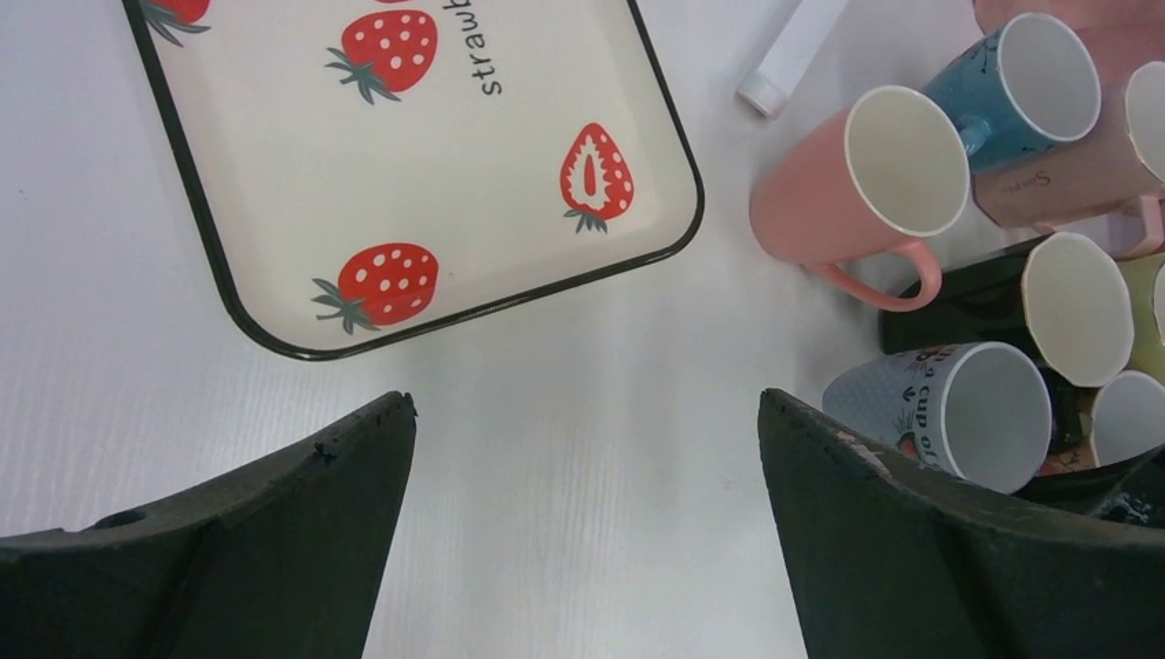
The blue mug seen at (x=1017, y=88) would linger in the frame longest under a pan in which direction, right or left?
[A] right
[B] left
[A] right
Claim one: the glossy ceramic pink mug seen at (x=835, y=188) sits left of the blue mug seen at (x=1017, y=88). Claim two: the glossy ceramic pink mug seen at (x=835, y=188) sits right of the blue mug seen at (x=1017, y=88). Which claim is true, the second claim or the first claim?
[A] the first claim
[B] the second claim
[A] the first claim
